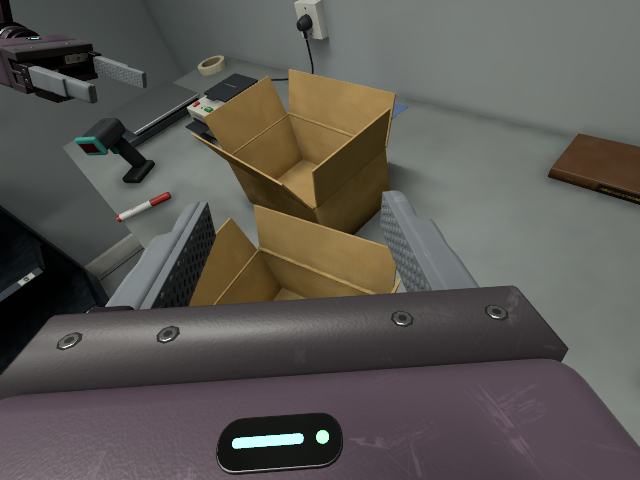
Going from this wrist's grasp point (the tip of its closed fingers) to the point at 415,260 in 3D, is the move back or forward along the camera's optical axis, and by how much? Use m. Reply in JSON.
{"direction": "back", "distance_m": 0.050}

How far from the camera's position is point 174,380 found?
0.062m

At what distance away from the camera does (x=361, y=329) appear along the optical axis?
2.74 inches

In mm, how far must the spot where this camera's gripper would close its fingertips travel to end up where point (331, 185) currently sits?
329

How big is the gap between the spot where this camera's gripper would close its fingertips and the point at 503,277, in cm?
43.4

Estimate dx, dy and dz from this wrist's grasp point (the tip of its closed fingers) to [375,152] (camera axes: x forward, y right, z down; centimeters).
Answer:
(36.4, 10.0, -12.7)

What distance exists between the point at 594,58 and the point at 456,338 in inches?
27.74

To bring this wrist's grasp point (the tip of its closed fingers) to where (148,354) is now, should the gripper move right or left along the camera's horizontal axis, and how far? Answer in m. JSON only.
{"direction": "left", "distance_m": 0.023}

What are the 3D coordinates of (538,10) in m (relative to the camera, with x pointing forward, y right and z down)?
(0.547, 0.363, -0.381)

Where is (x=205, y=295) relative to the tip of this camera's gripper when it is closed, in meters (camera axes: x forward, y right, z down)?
(0.265, -0.137, 0.085)

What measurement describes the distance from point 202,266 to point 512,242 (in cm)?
51.6

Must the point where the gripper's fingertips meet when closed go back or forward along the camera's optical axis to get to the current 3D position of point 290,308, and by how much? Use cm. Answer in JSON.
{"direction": "back", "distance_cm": 8.7}

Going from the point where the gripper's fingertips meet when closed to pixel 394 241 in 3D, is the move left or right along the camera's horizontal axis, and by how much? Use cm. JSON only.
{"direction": "right", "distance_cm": 4.2}

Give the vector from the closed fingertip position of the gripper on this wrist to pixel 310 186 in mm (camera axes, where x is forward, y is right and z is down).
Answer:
(552, -9, -103)

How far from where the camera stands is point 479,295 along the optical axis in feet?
0.252

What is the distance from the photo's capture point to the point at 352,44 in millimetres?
872

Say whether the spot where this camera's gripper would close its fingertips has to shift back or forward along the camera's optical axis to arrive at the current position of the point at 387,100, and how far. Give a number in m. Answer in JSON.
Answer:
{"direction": "forward", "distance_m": 0.352}

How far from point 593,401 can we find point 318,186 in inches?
16.47

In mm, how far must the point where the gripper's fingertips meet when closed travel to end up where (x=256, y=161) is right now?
568

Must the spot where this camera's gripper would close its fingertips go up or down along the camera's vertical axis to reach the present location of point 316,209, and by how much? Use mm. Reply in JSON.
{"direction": "up", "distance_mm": 33}
